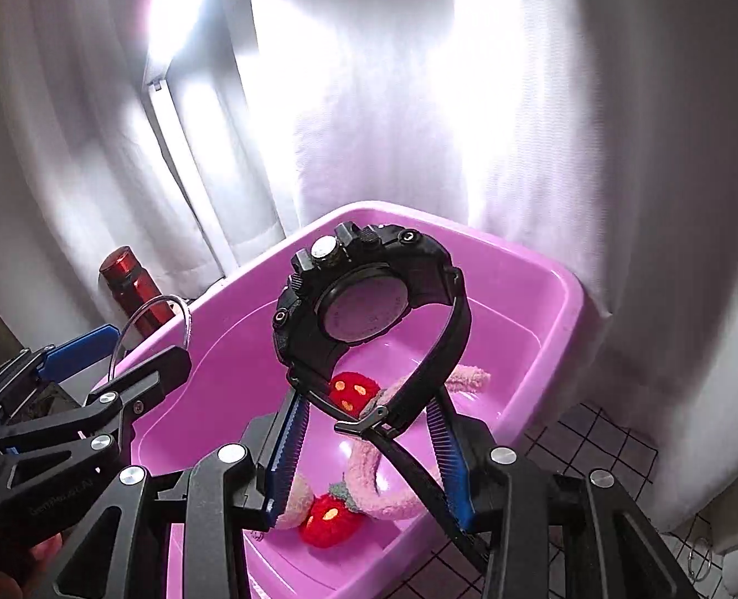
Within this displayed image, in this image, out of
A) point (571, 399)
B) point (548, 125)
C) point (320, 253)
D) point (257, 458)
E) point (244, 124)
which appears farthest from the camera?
point (244, 124)

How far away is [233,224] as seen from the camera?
1.815 feet

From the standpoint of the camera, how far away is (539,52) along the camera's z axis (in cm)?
13.4

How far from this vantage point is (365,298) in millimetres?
115

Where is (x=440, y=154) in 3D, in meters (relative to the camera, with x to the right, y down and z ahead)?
(0.073, -0.149, 0.324)

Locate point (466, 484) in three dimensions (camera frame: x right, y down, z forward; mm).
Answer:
(23, 43, 69)

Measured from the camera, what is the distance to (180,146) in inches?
16.01

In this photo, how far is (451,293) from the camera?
4.32 inches

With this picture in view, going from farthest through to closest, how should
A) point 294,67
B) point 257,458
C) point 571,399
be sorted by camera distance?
point 571,399, point 294,67, point 257,458

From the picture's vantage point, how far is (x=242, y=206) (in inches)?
21.55

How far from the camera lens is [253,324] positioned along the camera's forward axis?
31.2 cm

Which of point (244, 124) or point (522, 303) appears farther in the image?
point (244, 124)

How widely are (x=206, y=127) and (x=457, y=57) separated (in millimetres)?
383

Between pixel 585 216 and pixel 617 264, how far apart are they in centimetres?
4.3

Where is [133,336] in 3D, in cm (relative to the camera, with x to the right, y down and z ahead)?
(-42.2, 6.2, 50.4)

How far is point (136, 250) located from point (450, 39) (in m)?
0.588

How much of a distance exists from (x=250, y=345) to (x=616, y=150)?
1.095 ft

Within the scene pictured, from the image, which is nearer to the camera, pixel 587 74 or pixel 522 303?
pixel 587 74

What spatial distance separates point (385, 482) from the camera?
0.992 feet

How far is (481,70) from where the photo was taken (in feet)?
0.630

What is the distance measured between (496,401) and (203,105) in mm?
562

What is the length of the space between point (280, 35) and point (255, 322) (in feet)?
0.909
